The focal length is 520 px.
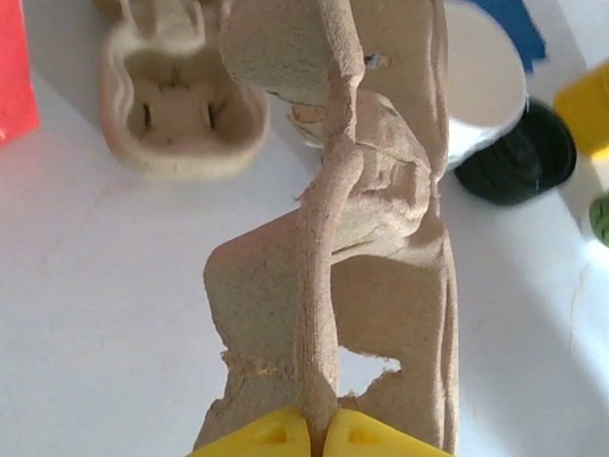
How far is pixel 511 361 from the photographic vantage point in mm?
448

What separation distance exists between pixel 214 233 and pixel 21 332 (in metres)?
0.140

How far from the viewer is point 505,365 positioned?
0.444 m

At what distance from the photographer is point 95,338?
0.333 meters

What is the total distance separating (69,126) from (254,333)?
0.317 meters

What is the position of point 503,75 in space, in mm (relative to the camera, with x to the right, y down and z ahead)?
(120, -92, 313)

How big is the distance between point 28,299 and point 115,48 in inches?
6.54

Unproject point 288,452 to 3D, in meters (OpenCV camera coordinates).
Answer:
(-0.002, 0.032, 0.073)

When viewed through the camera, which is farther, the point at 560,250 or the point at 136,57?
the point at 560,250

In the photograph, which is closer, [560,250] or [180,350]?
[180,350]

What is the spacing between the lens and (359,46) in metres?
0.111

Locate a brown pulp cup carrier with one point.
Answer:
(337, 246)

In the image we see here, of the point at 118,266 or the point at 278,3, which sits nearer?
the point at 278,3

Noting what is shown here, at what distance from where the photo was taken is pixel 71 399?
1.042 ft

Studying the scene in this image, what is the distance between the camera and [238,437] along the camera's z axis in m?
0.078

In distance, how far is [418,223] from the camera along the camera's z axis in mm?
147

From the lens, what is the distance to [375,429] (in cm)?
8.0

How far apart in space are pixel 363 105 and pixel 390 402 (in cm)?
8.8
